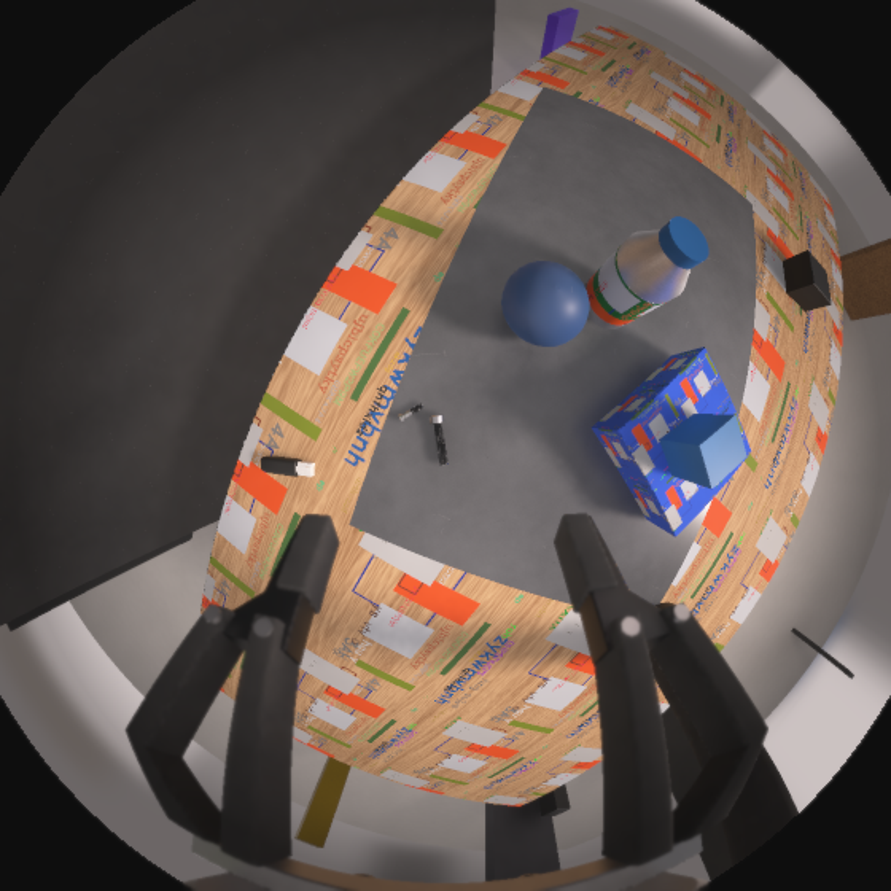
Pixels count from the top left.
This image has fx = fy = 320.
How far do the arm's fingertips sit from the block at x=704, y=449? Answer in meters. 0.174 metres.
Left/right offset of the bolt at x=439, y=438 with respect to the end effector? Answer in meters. Left by 0.005 metres.
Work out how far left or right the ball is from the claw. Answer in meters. Right by 0.064 metres.
